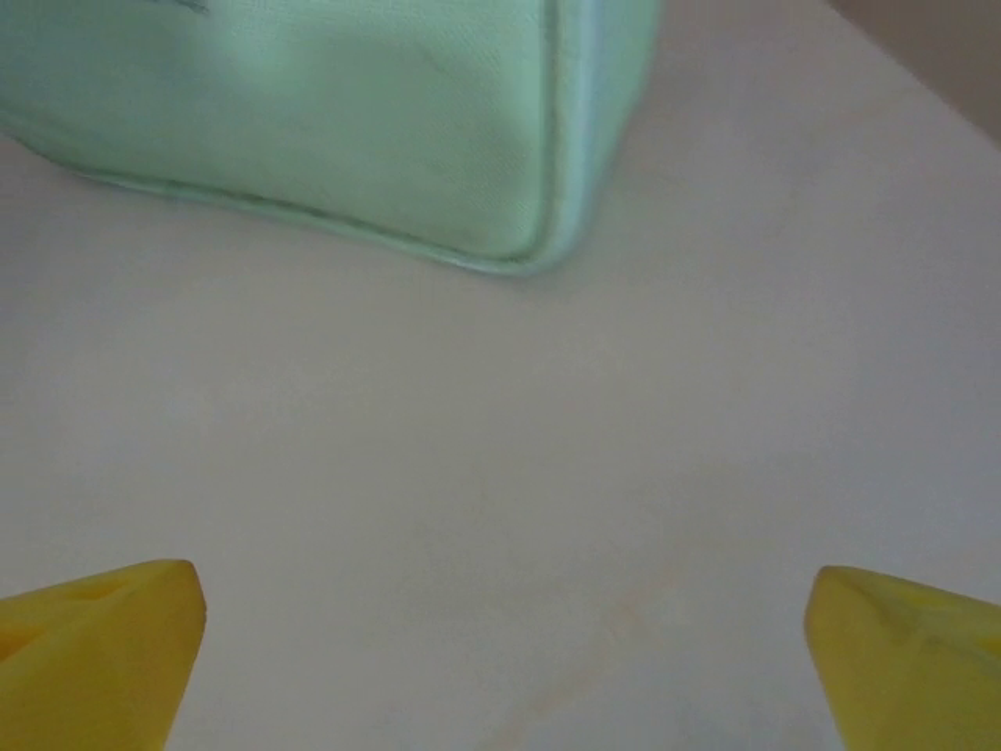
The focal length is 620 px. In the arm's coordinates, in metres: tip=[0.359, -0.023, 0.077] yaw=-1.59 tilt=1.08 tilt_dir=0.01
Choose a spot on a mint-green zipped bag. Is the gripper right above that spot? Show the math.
Mint-green zipped bag: pixel (344, 125)
Where the gripper would land: (520, 671)
Error right in the image ≈ -0.046 m
Error up in the image ≈ 0.131 m
Image right, in the arm's axes = (cos(yaw), sin(yaw)) = (cos(-1.59), sin(-1.59)) = (-0.019, -1.000)
Image up, in the arm's axes = (-sin(yaw), cos(yaw)) = (1.000, -0.019)
Move = error right * image right + error up * image up = -0.046 * (-0.019, -1.000) + 0.131 * (1.000, -0.019) = (0.132, 0.044) m
Goal = tip + move = (0.359, -0.023) + (0.132, 0.044) = (0.491, 0.021) m
Length of the move = sqrt(0.132^2 + 0.044^2) = 0.139 m
Lined up (within 0.02 m)? 0.139 >= 0.02, so no
